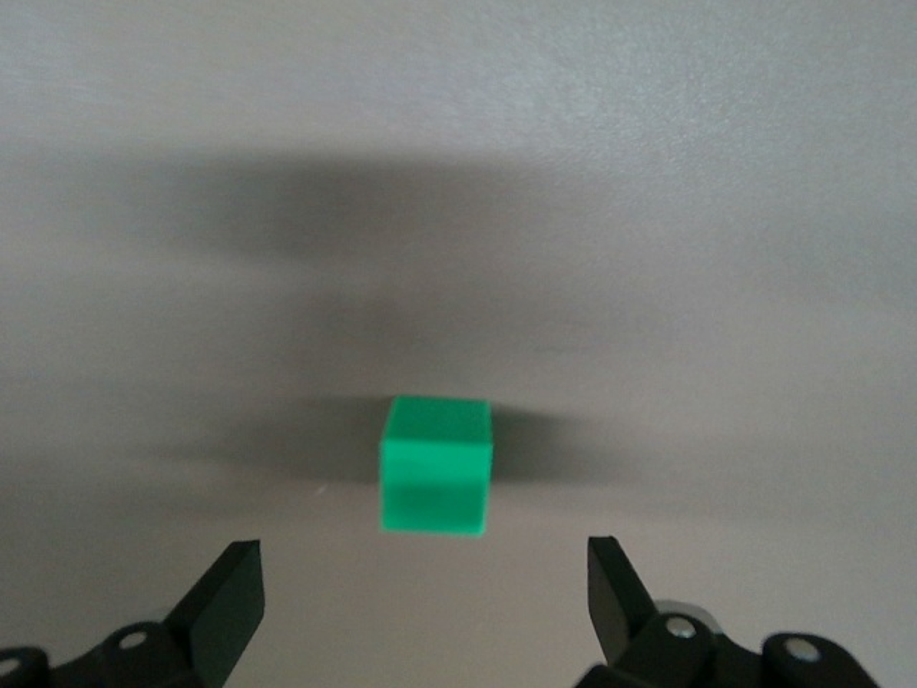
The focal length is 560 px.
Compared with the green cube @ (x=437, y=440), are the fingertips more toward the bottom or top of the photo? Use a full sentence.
The fingertips are closer to the bottom edge than the green cube @ (x=437, y=440).

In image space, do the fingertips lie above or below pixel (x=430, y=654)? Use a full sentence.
In the picture, the fingertips are above pixel (x=430, y=654).

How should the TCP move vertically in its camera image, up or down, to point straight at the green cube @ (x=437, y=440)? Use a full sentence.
As shown by the wrist cam, the gripper reaches the green cube @ (x=437, y=440) in aim by moving up.

